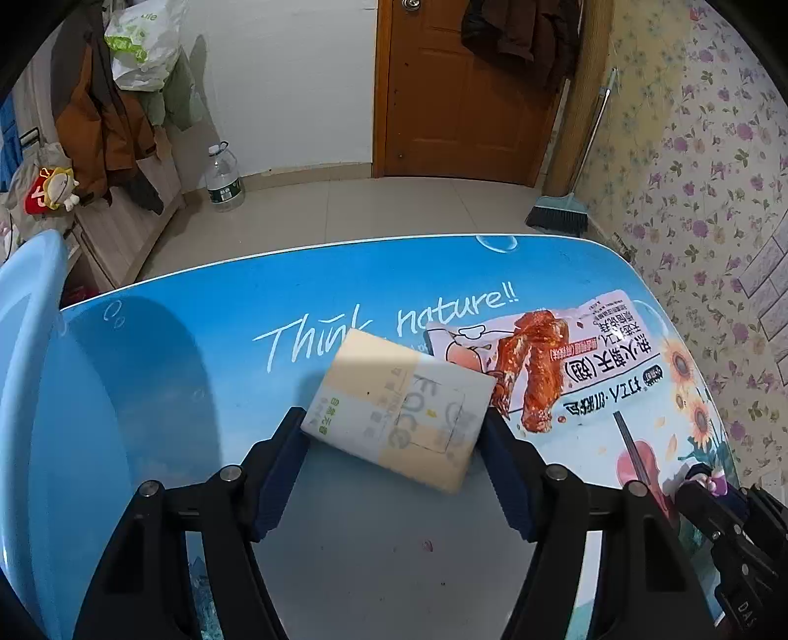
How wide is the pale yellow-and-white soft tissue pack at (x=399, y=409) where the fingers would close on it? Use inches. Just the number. 2.4
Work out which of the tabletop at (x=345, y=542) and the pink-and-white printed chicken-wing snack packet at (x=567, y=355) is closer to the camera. tabletop
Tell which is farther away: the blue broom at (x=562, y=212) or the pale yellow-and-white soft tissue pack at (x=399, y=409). blue broom
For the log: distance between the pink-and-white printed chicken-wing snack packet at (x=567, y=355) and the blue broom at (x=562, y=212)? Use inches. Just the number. 50.4
